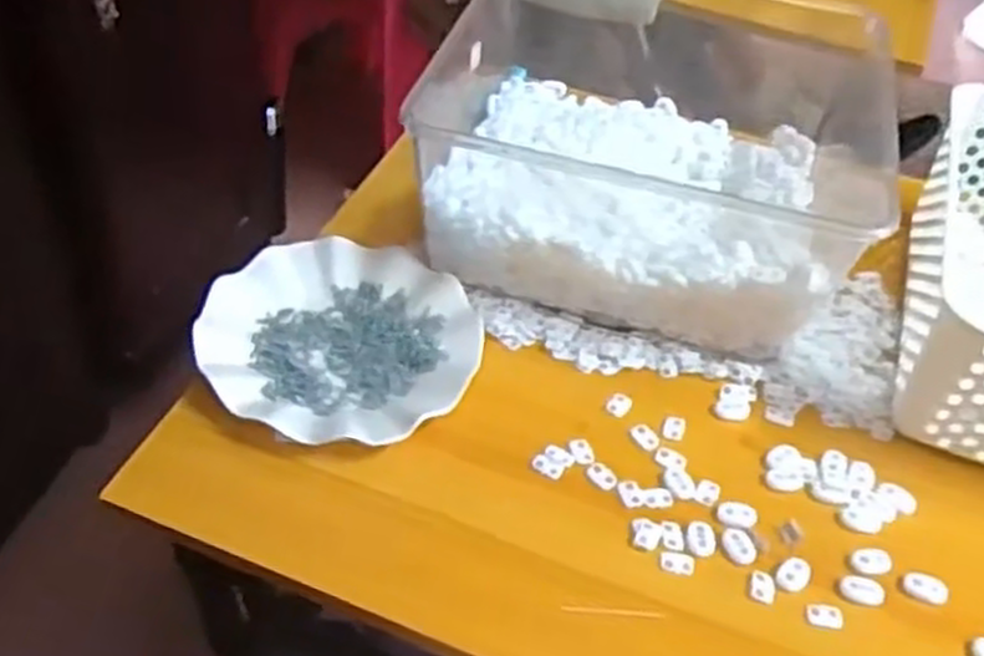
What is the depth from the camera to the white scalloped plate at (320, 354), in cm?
64.3
